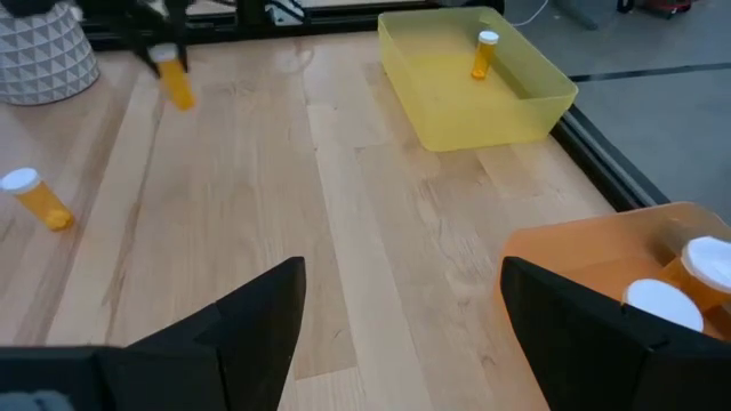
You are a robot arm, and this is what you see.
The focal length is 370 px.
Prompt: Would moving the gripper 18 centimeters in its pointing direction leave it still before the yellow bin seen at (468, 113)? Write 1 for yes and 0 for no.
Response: 1

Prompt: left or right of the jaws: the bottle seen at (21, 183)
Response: left

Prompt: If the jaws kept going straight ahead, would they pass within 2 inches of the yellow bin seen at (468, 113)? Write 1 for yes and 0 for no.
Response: 0

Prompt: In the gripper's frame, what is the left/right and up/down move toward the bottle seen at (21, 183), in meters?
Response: left by 0.307 meters; down by 0.035 meters

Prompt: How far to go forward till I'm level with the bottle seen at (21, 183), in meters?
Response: roughly 0.205 meters

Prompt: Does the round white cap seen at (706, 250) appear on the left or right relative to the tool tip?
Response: right

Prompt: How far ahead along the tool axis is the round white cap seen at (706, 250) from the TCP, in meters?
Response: roughly 0.151 meters

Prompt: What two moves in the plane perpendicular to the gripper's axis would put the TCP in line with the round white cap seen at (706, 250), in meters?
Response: right by 0.244 meters; down by 0.071 meters

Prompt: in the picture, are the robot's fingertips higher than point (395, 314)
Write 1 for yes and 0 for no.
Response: 1

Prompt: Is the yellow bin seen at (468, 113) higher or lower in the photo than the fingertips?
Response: higher

